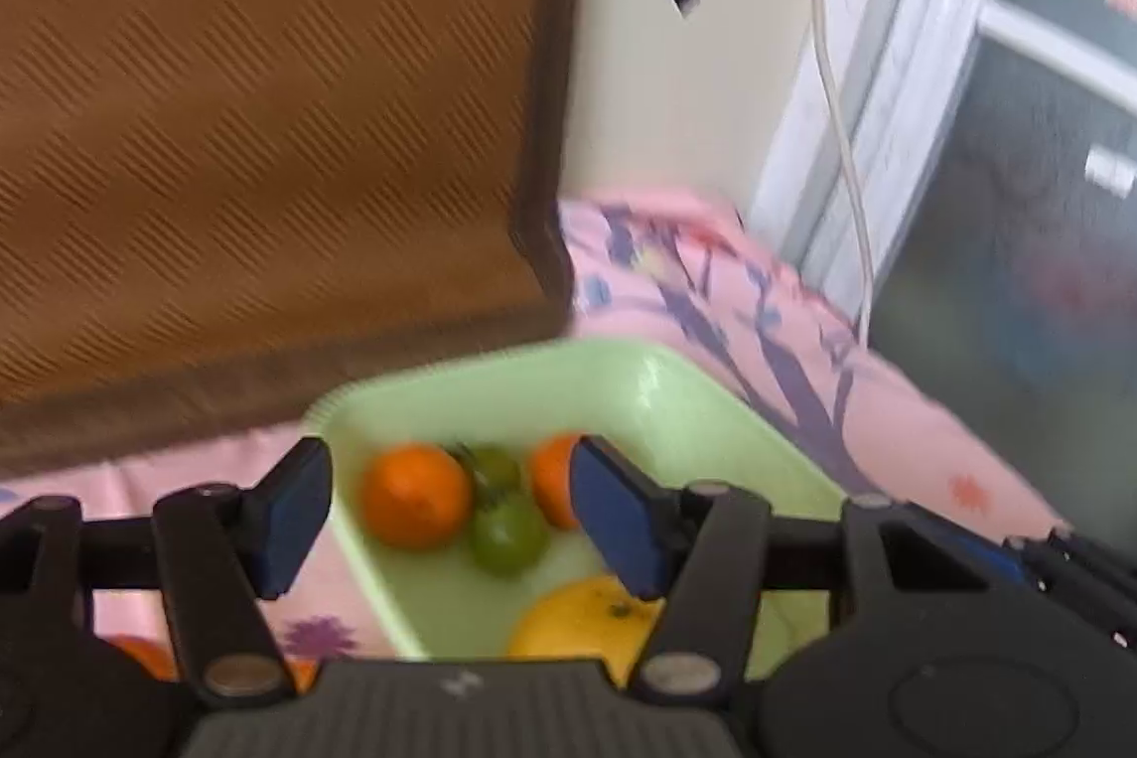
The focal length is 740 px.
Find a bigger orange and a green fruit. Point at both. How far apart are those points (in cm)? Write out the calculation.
Bigger orange: at (412, 488), depth ≈ 25.0 cm
Green fruit: at (505, 528), depth ≈ 25.3 cm
Offset in the image plane ≈ 3.6 cm
Depth offset = 25.3 - 25.0 = 0.3 cm
Straight-line distance = √(offset in the image plane² + depth offset²) = √(3.6² + 0.3²) = 3.6 cm
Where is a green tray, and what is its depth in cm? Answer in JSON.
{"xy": [643, 397], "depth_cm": 31.6}
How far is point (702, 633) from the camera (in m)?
0.065
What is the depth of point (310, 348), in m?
0.351
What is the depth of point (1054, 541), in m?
0.180
